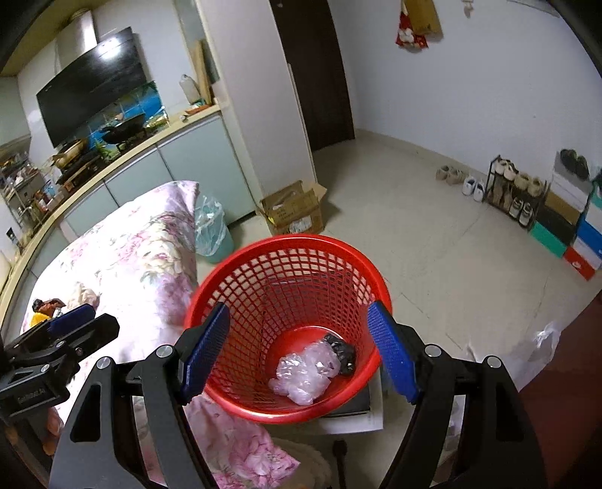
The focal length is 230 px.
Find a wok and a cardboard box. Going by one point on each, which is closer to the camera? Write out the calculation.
Wok: at (120, 133), depth ≈ 90.2 cm
Cardboard box: at (291, 211), depth ≈ 110.7 cm
Depths: 90.2 < 110.7
Closer: wok
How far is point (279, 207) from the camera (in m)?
1.162
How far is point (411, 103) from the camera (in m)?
1.447
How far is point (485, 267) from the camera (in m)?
0.844
